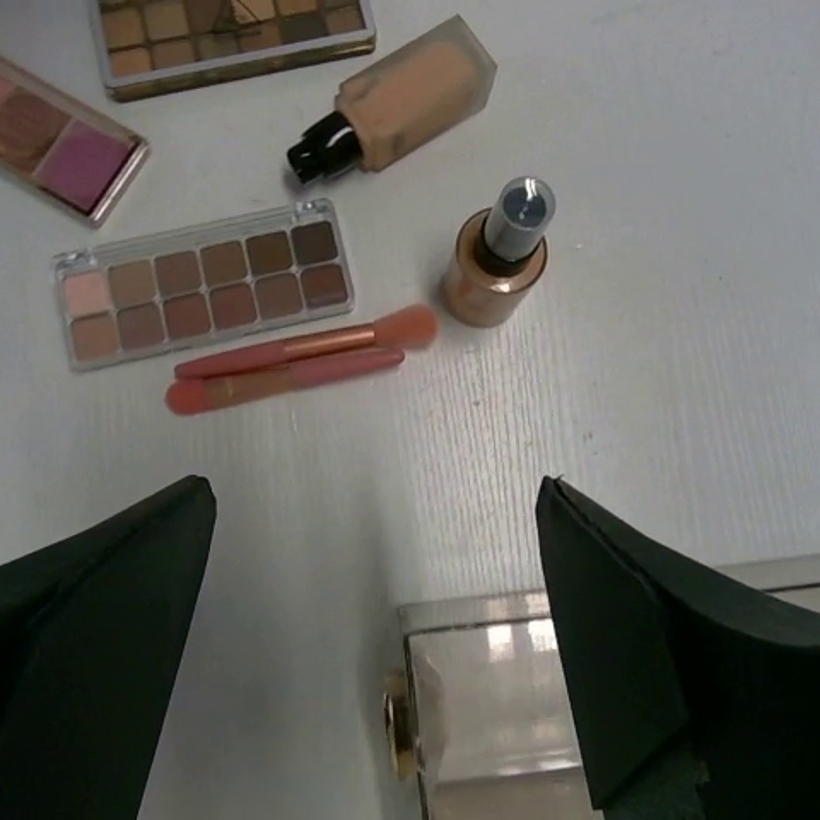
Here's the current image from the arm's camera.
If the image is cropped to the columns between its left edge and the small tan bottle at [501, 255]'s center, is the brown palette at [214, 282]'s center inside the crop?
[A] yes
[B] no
[A] yes

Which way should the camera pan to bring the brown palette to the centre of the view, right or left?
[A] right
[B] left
[B] left

